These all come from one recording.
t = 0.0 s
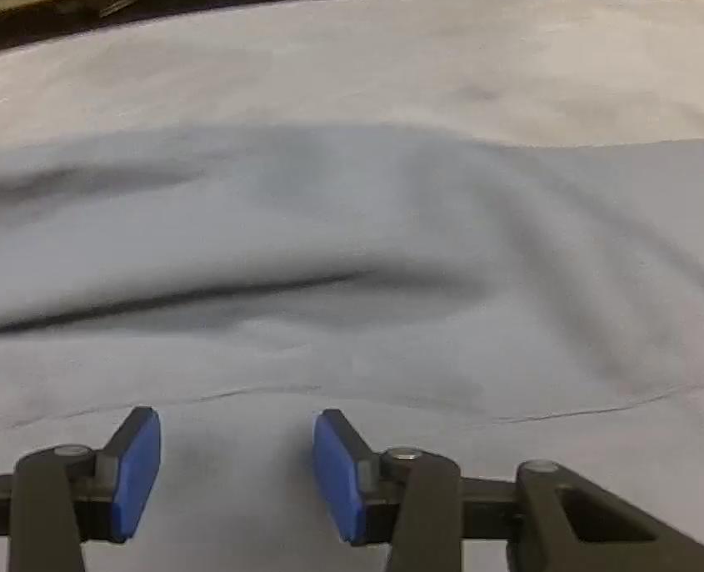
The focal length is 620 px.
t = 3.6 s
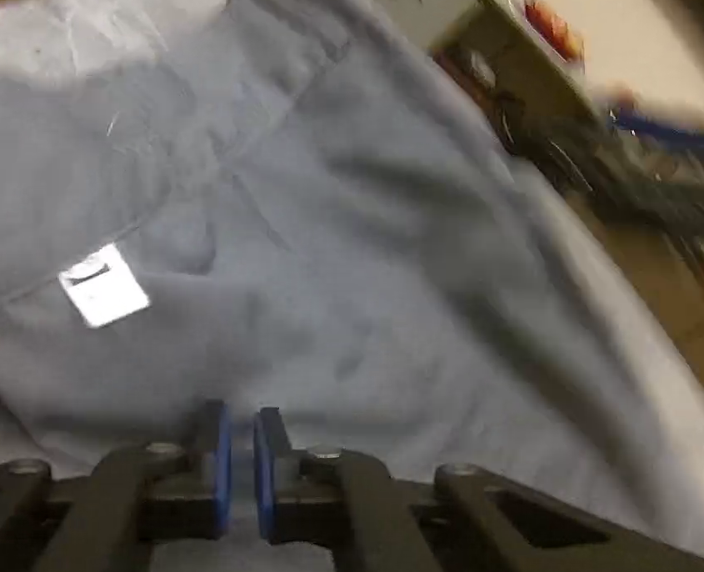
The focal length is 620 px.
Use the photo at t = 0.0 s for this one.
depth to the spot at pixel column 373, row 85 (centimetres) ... 36.4
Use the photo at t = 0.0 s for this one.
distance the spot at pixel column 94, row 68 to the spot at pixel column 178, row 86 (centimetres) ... 6.9
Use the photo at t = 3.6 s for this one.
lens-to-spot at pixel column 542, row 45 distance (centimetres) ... 150.2
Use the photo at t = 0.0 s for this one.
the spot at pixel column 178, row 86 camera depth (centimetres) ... 35.5
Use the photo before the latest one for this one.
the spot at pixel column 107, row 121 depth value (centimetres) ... 32.8
